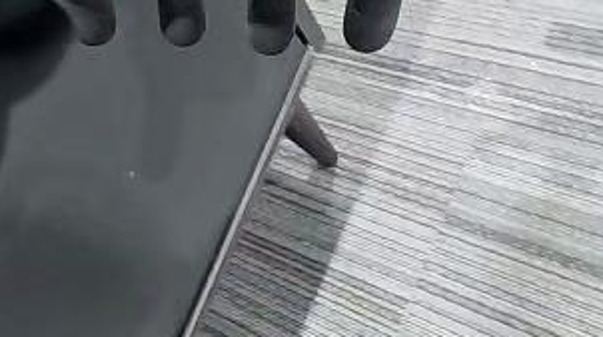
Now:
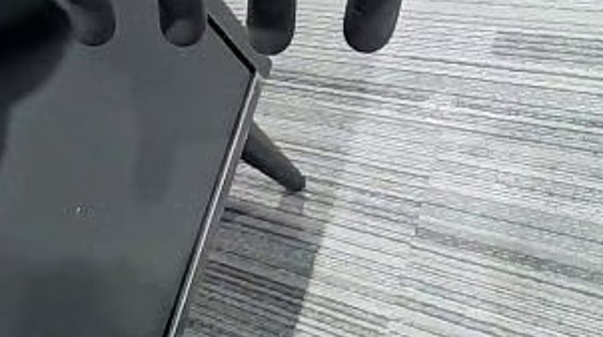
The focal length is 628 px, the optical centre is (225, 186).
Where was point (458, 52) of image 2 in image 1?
[508, 40]
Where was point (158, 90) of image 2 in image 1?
[214, 58]
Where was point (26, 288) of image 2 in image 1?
[75, 244]
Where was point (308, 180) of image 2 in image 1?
[340, 156]
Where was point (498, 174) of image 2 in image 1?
[535, 168]
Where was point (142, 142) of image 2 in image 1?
[194, 109]
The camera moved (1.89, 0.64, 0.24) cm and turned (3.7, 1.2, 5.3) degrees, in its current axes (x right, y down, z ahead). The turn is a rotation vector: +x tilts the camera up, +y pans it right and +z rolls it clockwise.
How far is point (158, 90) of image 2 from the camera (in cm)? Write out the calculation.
Match in image 1: (214, 58)
Lens distortion: small
Corrected for the turn = (214, 58) rotated by (-3.7, -1.2, -5.3) degrees = (191, 102)
Parallax in x = 191 - 158 = 33 px
Pixels from centre = 191 - 225 = -34 px
Depth = (focal length * move right - pixels from centre * move ahead) / parallax = (628 * 1.89 - (-34) * 0.24) / 33 = (1186.92 - (-8.16)) / 33 = 1195.08 / 33 = 36.2 cm
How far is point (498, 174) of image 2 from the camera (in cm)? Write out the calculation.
Match in image 1: (535, 168)
Lens distortion: small
Corrected for the turn = (535, 168) rotated by (-3.7, -1.2, -5.3) degrees = (517, 181)
Parallax in x = 517 - 498 = 19 px
Pixels from centre = 517 - 225 = 292 px
Depth = (focal length * move right - pixels from centre * move ahead) / parallax = (628 * 1.89 - 292 * 0.24) / 19 = (1186.92 - 70.08) / 19 = 1116.84 / 19 = 58.8 cm
